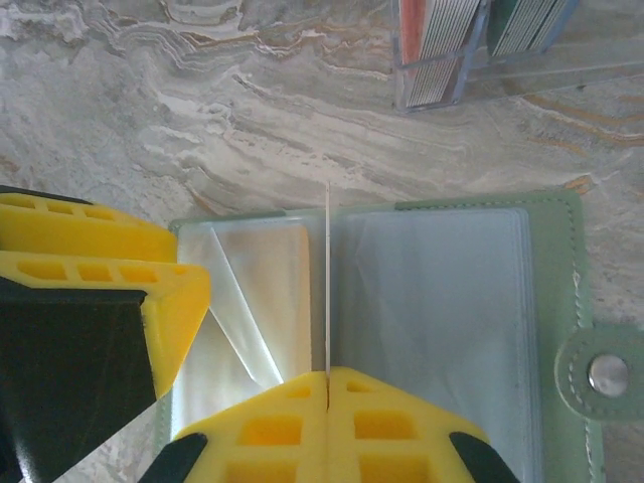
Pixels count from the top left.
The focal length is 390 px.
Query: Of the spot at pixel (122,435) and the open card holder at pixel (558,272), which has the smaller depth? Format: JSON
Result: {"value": "open card holder at pixel (558,272)"}
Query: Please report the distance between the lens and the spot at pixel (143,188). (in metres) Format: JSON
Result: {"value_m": 0.189}
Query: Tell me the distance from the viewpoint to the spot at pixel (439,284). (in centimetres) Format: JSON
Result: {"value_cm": 13.5}
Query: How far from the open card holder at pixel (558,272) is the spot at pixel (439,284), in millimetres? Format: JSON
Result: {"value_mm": 37}
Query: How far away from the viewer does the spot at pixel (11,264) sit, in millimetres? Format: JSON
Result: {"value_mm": 93}
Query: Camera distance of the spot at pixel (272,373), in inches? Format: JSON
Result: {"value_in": 5.8}
